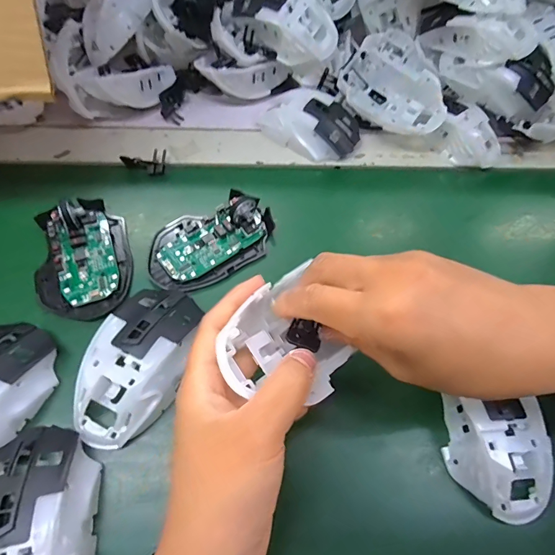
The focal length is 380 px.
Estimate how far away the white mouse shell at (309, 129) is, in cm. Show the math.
Endpoints: (273, 103), (356, 146)
True size: about 9.7 cm
Size in the image = sqrt((356 - 273)^2 + (146 - 103)^2) = 93 px
Distance = focal length * true size / size in the image = 380 * 9.7 / 93 = 39.6 cm
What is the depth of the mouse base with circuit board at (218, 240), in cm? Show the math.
Endpoints: (150, 276), (270, 211)
True size: about 11.8 cm
Size in the image = sqrt((270 - 150)^2 + (276 - 211)^2) = 136 px
Distance = focal length * true size / size in the image = 380 * 11.8 / 136 = 33.0 cm
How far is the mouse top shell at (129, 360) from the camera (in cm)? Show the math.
Endpoints: (158, 290), (104, 450)
True size: about 11.7 cm
Size in the image = sqrt((158 - 104)^2 + (450 - 290)^2) = 169 px
Distance = focal length * true size / size in the image = 380 * 11.7 / 169 = 26.3 cm
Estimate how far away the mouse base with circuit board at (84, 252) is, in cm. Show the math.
Endpoints: (80, 198), (80, 321)
True size: about 10.0 cm
Size in the image = 321 - 198 = 123 px
Distance = focal length * true size / size in the image = 380 * 10.0 / 123 = 30.9 cm
